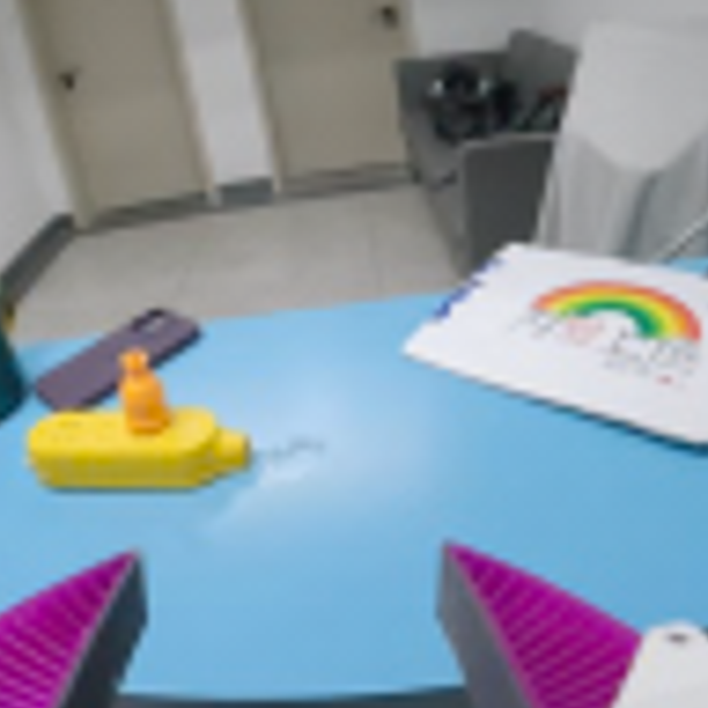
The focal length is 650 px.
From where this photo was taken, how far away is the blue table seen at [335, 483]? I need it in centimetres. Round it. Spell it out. forty-three centimetres
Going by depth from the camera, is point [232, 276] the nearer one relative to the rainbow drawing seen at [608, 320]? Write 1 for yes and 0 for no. 0
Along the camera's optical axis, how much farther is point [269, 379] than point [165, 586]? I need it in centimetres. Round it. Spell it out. eighteen centimetres
